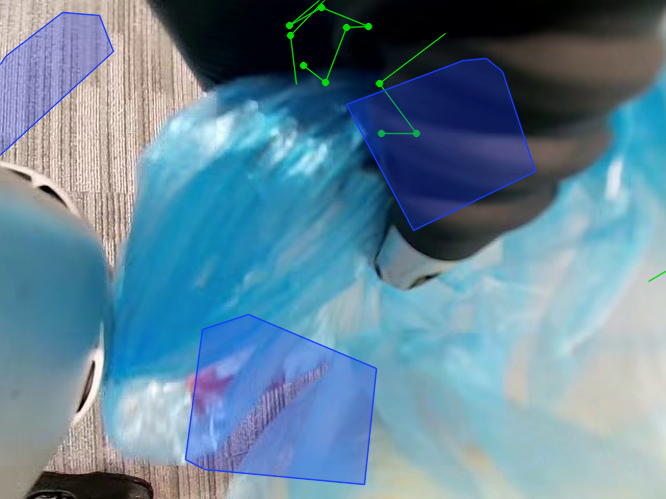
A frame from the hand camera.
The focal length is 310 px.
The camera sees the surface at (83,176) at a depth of 508 mm.
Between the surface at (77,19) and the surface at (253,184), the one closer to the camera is the surface at (253,184).
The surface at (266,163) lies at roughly 67 mm from the camera.
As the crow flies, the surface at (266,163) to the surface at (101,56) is 686 mm.
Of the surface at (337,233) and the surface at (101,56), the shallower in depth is the surface at (337,233).
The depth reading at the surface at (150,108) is 550 mm.
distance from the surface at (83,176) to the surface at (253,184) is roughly 604 mm
